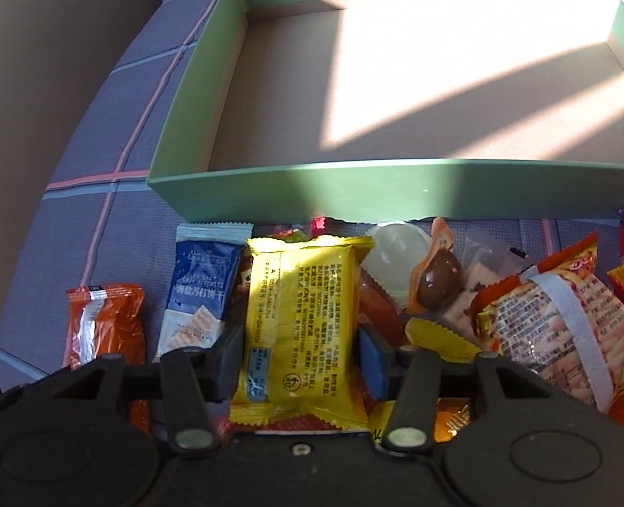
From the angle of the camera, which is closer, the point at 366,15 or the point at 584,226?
the point at 584,226

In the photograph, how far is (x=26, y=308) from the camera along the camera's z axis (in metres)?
0.237

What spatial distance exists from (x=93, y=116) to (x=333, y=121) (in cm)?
26.3

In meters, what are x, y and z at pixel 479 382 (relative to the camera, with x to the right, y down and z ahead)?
(0.040, 0.031, 0.075)

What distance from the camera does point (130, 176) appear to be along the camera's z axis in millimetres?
255

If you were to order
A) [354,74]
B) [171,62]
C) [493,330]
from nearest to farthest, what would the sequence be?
[493,330] < [354,74] < [171,62]

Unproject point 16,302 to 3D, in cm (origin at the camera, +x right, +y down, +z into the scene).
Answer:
(-26.5, 4.7, 24.3)

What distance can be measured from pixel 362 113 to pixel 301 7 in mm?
156

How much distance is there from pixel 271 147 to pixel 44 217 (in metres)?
0.230

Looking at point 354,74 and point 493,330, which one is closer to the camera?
point 493,330

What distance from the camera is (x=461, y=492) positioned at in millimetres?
42

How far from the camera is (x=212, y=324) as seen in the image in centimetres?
18.2

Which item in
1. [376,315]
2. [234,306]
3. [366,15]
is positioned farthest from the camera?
[366,15]

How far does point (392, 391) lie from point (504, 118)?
0.669 ft

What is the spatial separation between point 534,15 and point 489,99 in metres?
0.155

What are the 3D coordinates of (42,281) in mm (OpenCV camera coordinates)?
(-226, 25, 241)

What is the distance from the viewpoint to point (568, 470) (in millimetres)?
40

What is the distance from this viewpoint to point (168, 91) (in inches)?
11.33

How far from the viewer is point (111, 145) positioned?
0.911 ft

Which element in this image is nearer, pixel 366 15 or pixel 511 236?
pixel 511 236

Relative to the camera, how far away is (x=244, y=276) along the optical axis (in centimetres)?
19.0

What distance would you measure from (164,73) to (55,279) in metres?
0.220

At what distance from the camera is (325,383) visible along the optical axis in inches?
4.83
